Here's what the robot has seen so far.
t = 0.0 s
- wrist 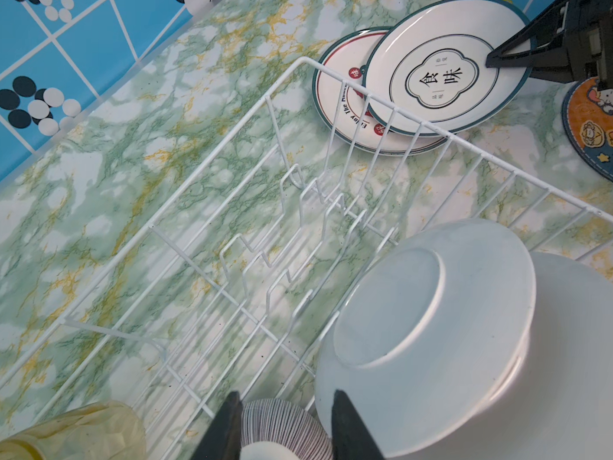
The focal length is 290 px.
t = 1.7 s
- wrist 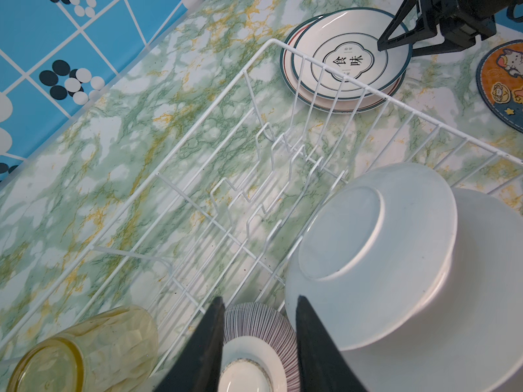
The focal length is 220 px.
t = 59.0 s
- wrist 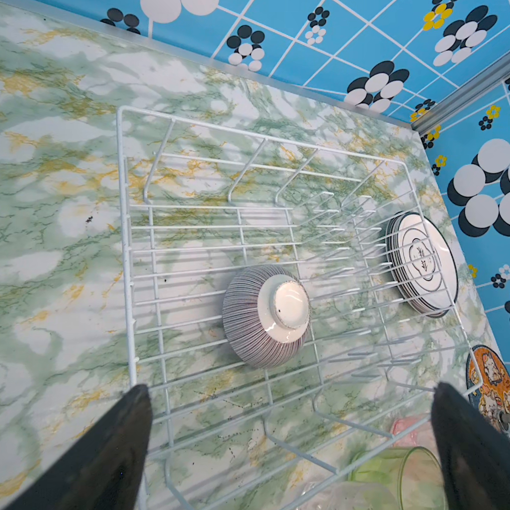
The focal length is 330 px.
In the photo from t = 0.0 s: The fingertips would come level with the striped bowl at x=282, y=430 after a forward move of 7 cm.
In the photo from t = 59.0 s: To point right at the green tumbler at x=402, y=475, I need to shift 12 cm right and 31 cm down.
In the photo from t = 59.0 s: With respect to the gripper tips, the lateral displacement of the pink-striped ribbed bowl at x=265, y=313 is 2 cm left.
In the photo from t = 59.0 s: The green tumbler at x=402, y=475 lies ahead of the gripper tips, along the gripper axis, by 14 cm.
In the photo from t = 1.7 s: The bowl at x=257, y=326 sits 21 cm from the camera.
